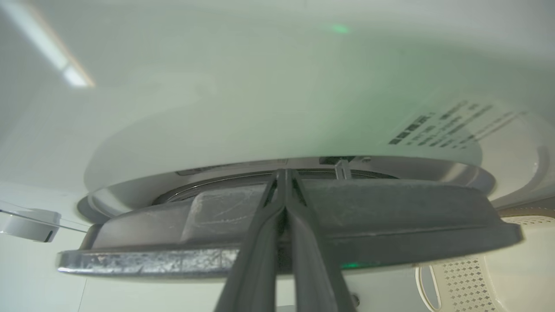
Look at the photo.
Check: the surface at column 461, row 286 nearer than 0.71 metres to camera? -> Yes
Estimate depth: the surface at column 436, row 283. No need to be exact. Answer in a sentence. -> The distance from the camera to the surface at column 436, row 283 is 0.39 metres.
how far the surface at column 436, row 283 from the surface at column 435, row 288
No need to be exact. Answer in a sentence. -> The actual distance between the surface at column 436, row 283 and the surface at column 435, row 288 is close to 0.01 metres.
